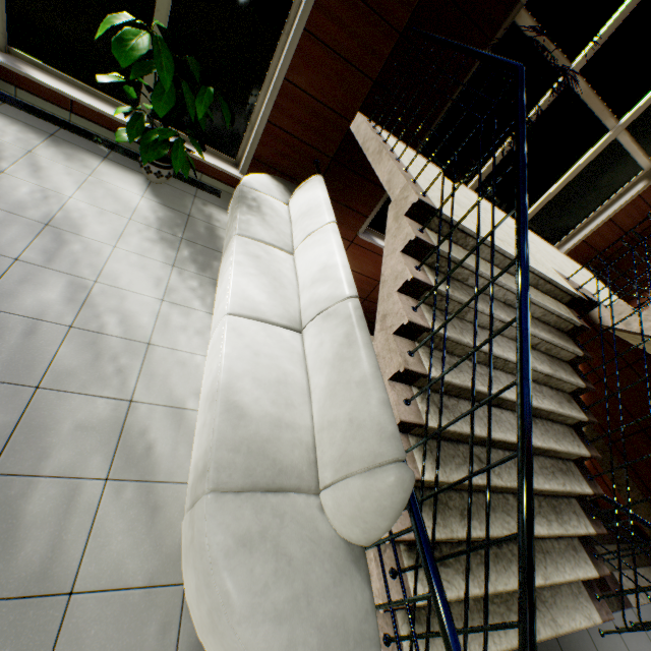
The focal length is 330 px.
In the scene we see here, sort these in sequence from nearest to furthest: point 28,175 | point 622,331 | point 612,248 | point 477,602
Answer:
point 477,602 → point 28,175 → point 622,331 → point 612,248

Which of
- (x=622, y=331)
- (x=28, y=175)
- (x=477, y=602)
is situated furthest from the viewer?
(x=622, y=331)

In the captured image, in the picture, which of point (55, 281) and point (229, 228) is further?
point (229, 228)

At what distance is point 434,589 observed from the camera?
1.36 meters

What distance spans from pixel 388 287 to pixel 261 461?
62.1 inches

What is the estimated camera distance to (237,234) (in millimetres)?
3068

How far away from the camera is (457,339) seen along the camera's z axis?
2500 millimetres

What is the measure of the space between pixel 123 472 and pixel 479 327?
2871 millimetres

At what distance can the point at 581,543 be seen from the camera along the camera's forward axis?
3.07 meters

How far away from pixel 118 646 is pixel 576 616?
3.39m

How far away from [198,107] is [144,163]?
88cm

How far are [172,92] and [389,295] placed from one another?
2.87 meters

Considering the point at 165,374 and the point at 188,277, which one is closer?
the point at 165,374

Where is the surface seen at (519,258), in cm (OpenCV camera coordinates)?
(105, -36, 176)

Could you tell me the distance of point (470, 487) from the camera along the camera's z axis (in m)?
1.68

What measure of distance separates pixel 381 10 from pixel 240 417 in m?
4.41

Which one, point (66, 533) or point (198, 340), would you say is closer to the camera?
point (66, 533)

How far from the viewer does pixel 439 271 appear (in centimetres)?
278

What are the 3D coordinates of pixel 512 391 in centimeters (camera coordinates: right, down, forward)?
(161, 57, 280)

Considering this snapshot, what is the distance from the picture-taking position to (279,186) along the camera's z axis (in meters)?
4.14

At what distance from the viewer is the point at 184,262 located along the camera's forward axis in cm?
330

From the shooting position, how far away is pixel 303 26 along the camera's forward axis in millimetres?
3521

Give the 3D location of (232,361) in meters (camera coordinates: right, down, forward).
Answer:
(-0.58, 0.23, 2.04)
